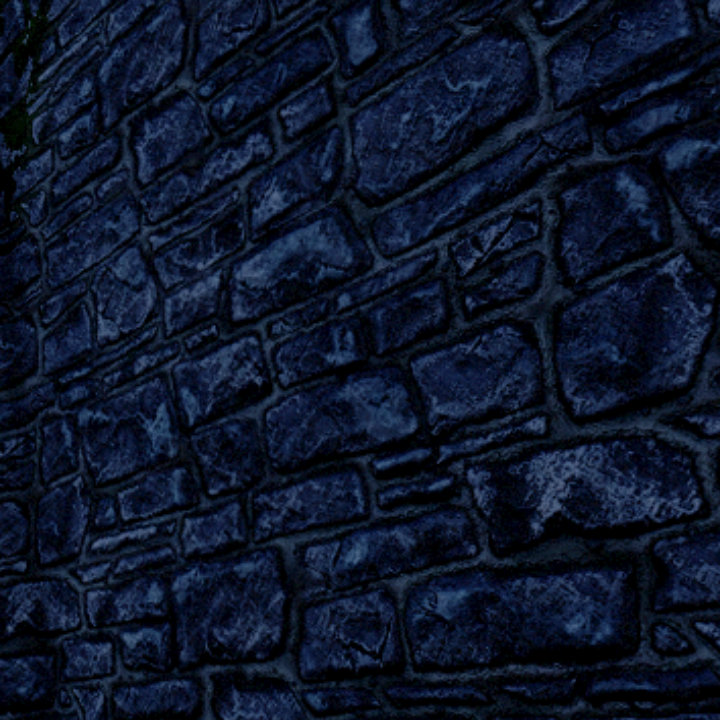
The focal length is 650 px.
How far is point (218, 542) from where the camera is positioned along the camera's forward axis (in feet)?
11.2

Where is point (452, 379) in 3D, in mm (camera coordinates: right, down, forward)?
(400, 107, 3004)

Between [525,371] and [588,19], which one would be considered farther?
[588,19]

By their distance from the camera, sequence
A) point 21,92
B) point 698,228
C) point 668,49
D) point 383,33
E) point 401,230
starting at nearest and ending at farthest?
point 698,228
point 668,49
point 401,230
point 383,33
point 21,92

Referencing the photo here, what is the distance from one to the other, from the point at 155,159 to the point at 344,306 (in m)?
1.80

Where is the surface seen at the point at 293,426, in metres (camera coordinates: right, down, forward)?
(-0.35, 0.36, 3.34)

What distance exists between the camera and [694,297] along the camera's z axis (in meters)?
2.64

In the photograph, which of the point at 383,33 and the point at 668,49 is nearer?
the point at 668,49

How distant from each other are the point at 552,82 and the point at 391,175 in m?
0.77

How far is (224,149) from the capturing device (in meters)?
3.95

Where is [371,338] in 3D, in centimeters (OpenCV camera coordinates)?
(4, -8, 324)

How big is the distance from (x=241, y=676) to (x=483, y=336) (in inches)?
82.7

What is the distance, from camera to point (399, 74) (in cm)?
347

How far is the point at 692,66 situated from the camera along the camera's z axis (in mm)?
2841

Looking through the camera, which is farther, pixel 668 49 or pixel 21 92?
pixel 21 92

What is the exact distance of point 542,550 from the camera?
2665mm

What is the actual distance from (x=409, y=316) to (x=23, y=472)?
3.00 metres

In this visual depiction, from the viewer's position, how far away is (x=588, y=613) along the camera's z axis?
254 cm

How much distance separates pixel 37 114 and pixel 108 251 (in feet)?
4.91

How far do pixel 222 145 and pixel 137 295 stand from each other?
103 cm

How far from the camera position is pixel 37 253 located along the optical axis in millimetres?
4670

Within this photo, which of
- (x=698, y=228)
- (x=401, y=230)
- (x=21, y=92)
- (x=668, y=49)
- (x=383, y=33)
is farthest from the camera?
(x=21, y=92)

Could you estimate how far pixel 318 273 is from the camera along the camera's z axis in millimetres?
3465
